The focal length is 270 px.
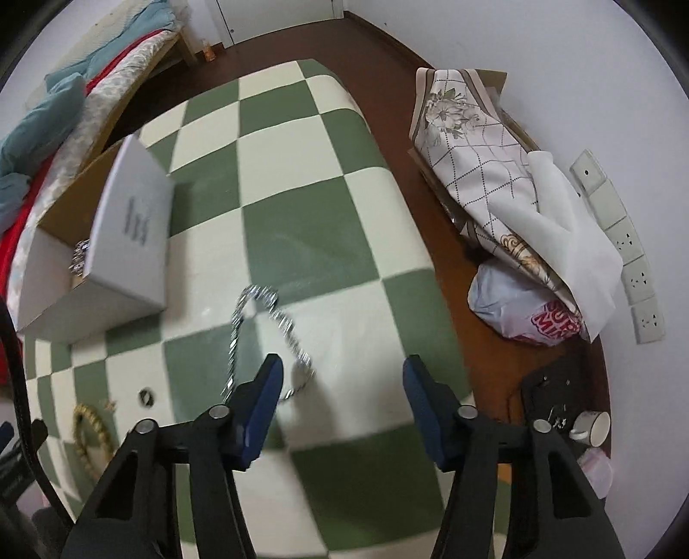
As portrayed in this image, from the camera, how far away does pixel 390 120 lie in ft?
2.553

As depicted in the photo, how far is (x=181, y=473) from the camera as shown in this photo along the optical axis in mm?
124

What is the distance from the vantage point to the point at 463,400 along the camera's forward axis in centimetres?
12.8

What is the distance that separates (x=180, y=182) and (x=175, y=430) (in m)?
0.208

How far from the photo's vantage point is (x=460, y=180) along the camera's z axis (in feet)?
1.467

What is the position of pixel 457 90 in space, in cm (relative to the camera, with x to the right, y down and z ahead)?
(24.8, -43.5, 40.8)

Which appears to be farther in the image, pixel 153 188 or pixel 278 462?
pixel 153 188

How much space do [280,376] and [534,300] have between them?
50.2cm

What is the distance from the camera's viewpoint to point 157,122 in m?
0.233

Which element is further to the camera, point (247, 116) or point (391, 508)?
point (247, 116)

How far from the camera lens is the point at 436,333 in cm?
13.8

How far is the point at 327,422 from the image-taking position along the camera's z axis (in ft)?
0.426

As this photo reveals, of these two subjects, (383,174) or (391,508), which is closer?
(391,508)

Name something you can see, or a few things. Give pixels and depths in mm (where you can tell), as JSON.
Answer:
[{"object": "plastic bag", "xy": [521, 305], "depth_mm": 440}, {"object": "cup", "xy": [594, 426]}, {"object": "box", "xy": [129, 240], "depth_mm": 124}, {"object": "silver bracelet", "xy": [267, 326]}]

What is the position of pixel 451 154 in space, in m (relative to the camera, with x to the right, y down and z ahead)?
(0.212, -0.270, 0.438)

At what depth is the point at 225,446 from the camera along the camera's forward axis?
6.4 centimetres

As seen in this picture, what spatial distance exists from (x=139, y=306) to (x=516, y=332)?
59.1 cm

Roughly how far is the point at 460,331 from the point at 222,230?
1.789 ft
